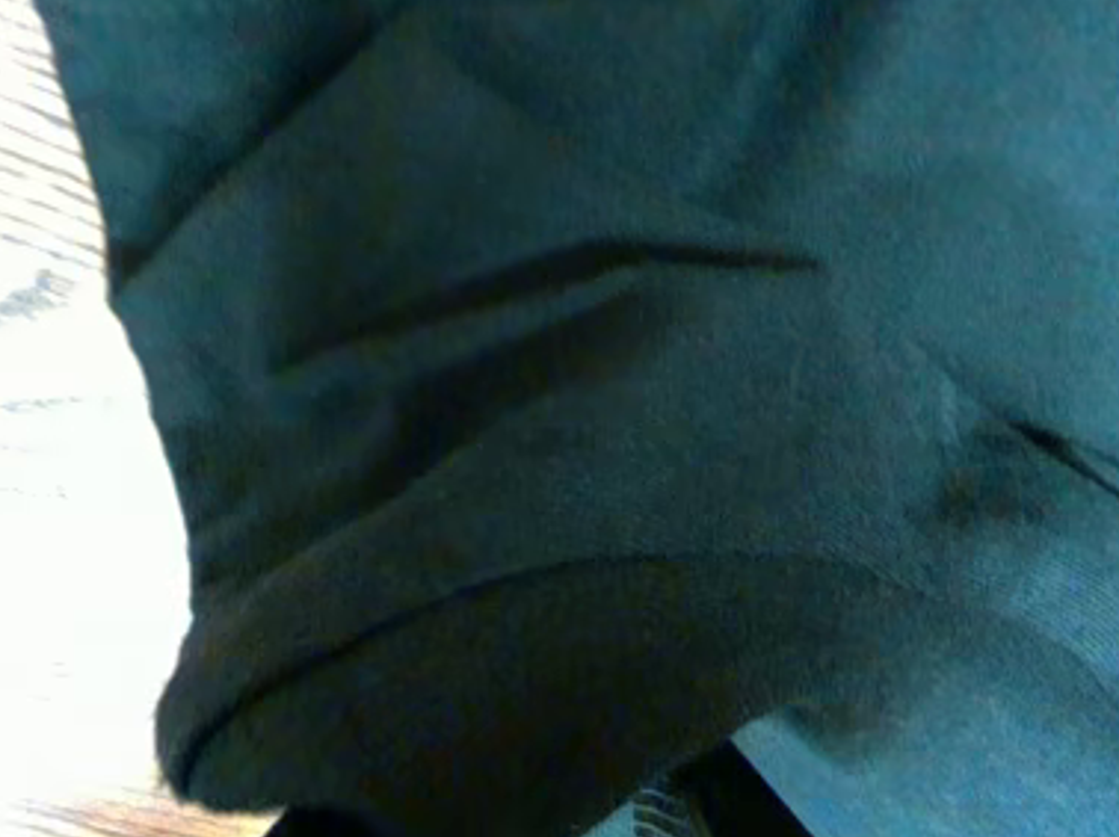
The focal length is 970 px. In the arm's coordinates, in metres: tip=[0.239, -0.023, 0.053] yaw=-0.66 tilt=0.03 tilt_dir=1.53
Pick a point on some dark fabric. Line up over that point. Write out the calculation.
Dark fabric: pixel (800, 246)
Where the gripper would land: (553, 444)
Gap right in the picture ≈ 0.033 m
Gap up in the picture ≈ 0.034 m
Picture right, in the arm's axes = (cos(yaw), sin(yaw)) = (cos(-0.66), sin(-0.66)) = (0.790, -0.613)
Picture up, in the arm's axes = (-sin(yaw), cos(yaw)) = (0.613, 0.790)
Move = gap right · picture right + gap up · picture up = 0.033 · (0.790, -0.613) + 0.034 · (0.613, 0.790) = (0.047, 0.007) m
Target = tip + move = (0.239, -0.023) + (0.047, 0.007) = (0.286, -0.016) m
Length of the move = √(0.047² + 0.007²) = 0.048 m
Already lined up (within 0.02 m)? 0.048 ≥ 0.02, so no
